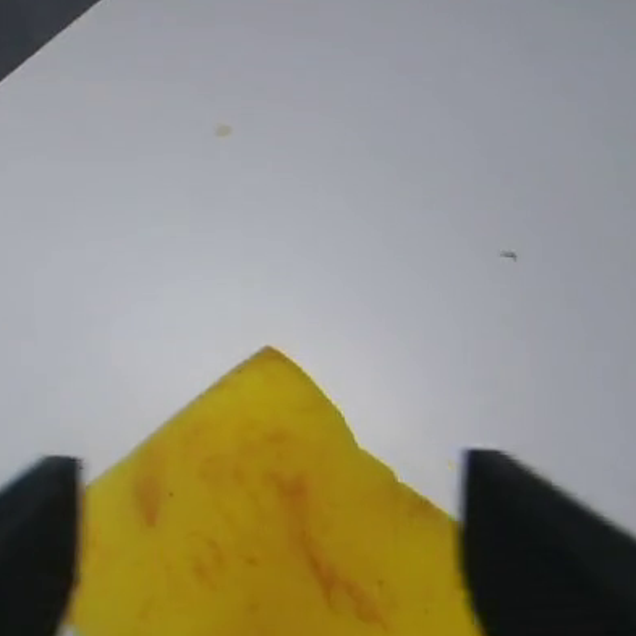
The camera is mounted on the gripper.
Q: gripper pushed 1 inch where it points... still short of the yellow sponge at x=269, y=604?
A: Yes
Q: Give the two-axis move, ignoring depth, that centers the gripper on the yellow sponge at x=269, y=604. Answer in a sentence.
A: Aiming the tool tip at the yellow sponge at x=269, y=604 without moving forward requires 0.0 inches left and 2.9 inches down.
